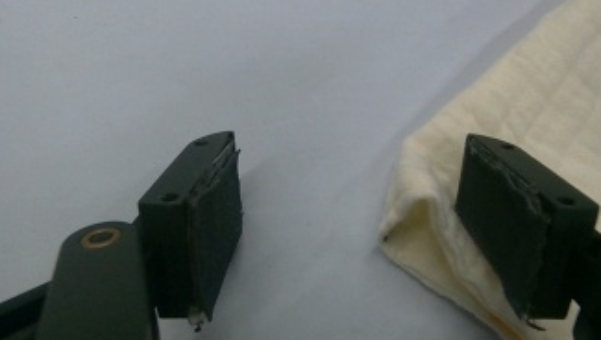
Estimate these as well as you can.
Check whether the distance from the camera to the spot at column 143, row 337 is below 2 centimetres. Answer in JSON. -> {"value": false}
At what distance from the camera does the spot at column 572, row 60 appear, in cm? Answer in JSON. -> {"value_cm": 13.0}
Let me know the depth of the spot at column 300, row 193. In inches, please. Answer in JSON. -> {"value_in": 4.4}
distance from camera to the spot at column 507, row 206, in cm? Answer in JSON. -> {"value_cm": 7.6}
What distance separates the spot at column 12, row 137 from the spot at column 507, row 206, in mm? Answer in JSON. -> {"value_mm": 132}
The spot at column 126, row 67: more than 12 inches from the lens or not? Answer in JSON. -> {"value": false}
